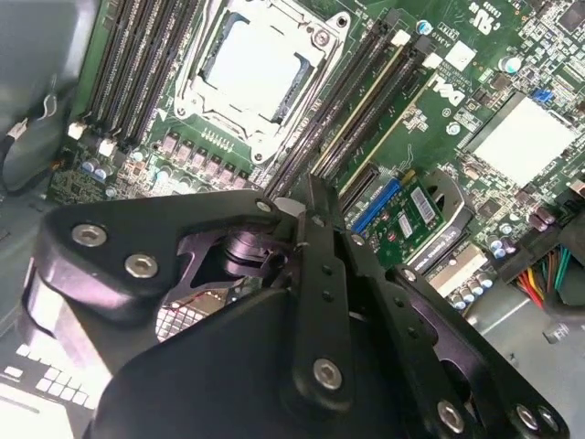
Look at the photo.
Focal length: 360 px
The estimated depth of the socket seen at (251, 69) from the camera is 8.2 in.
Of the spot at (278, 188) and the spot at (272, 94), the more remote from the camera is the spot at (278, 188).
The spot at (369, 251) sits 5.0 in from the camera.
